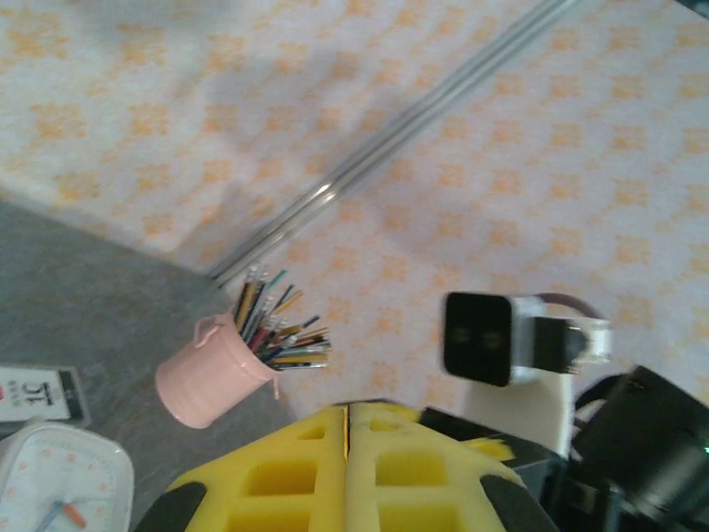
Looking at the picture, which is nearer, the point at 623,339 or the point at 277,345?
the point at 277,345

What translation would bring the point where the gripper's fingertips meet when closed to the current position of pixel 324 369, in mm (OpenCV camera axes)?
(-45, 147, 677)

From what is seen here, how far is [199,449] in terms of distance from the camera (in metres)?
0.472

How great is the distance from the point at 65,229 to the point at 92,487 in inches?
13.66

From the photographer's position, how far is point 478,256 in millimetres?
738

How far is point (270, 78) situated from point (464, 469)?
60.4 cm

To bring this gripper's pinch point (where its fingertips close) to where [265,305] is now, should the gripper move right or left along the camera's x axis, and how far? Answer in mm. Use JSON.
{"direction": "left", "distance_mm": 86}

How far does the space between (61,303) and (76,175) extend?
179 mm

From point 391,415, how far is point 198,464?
0.443m

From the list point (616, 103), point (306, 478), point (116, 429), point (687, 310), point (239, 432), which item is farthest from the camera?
point (616, 103)

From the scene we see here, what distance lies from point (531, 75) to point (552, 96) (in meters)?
0.058

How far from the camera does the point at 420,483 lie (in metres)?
0.072

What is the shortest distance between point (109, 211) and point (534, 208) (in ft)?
2.153

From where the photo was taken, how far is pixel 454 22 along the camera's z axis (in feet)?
2.305

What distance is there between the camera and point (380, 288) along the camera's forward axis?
776mm

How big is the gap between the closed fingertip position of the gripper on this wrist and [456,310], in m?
0.129

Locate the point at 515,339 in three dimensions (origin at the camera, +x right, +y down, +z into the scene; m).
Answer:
(0.072, 0.032, 0.189)

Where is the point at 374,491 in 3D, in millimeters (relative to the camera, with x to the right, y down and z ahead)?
(4, 31, 61)

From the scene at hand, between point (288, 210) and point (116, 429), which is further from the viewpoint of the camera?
point (288, 210)

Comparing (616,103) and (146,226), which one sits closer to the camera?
(146,226)

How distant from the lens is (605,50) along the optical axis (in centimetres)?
75.3

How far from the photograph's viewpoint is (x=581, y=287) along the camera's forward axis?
2.217 ft

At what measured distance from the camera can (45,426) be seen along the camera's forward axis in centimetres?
28.1

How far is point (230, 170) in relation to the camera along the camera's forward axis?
67.6 cm

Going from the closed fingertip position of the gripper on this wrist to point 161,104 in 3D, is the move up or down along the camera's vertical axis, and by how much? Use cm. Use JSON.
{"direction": "up", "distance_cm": 23.1}

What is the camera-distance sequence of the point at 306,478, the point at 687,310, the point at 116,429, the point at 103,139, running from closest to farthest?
1. the point at 306,478
2. the point at 116,429
3. the point at 103,139
4. the point at 687,310

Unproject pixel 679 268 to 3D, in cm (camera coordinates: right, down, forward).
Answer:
(49.0, 0.3, 64.0)
